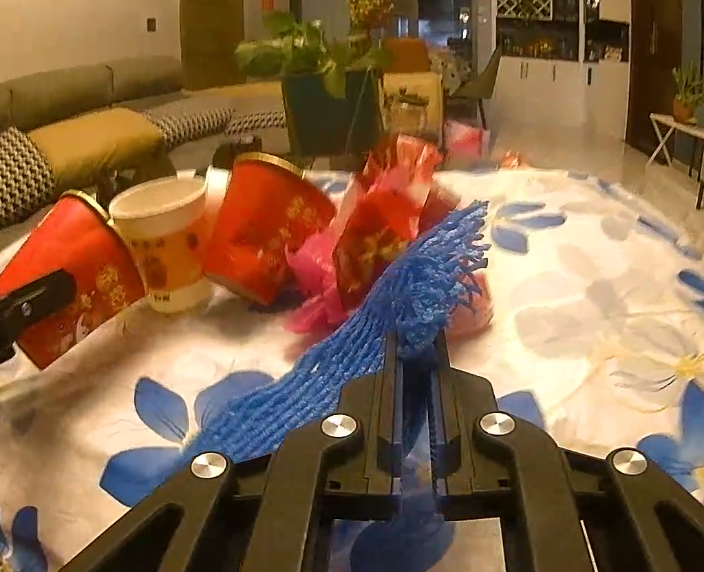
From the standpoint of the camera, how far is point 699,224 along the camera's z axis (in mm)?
1583

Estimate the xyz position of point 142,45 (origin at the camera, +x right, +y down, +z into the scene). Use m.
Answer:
(-1.344, -1.397, 2.069)

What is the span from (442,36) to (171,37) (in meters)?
3.200

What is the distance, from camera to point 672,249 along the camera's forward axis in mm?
276

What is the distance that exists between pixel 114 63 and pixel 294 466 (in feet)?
7.788

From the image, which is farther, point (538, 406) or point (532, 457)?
point (538, 406)

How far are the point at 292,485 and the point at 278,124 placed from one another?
2156 mm

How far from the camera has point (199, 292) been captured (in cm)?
28.6

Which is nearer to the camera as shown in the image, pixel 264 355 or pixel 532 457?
pixel 532 457

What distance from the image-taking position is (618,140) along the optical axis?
3.437 meters

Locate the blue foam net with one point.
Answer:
[348, 361]

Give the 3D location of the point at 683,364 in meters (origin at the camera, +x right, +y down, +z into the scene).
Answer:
(0.164, 0.045, 0.165)

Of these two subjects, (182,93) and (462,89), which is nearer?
(182,93)

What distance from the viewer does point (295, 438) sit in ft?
0.261

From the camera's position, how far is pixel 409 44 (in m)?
2.736

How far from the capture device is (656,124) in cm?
242.6

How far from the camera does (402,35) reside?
4.320 meters

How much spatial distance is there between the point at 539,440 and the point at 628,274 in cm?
22.1
